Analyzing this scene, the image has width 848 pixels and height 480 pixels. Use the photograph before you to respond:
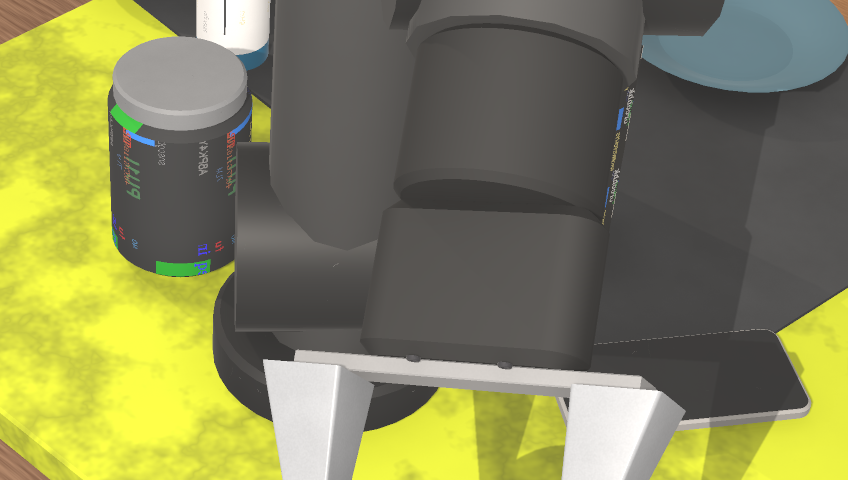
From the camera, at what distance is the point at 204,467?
1091 mm

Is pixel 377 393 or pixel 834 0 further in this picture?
pixel 834 0

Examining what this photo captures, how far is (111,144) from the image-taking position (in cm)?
116.9

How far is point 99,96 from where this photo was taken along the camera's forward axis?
1349 mm

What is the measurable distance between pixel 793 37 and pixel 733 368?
382 mm

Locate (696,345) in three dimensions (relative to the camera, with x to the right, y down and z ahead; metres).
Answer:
(0.168, 0.065, 1.186)

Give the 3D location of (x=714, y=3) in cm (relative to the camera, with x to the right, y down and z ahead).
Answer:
(10.4, -8.5, 68.7)

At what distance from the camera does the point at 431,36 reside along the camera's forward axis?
67.3cm

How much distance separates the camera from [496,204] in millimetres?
664

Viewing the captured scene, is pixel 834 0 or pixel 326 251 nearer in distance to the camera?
pixel 326 251

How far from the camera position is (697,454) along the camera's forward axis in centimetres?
113.0

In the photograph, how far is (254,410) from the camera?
112.0 centimetres

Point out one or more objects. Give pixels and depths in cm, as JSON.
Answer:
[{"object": "plate", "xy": [757, 46], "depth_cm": 145.1}]

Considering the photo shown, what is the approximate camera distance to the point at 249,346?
3.671 feet

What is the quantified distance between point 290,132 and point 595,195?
0.377 meters

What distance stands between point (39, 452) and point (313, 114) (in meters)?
0.271

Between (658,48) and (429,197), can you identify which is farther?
(658,48)

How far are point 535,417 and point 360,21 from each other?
30.8cm
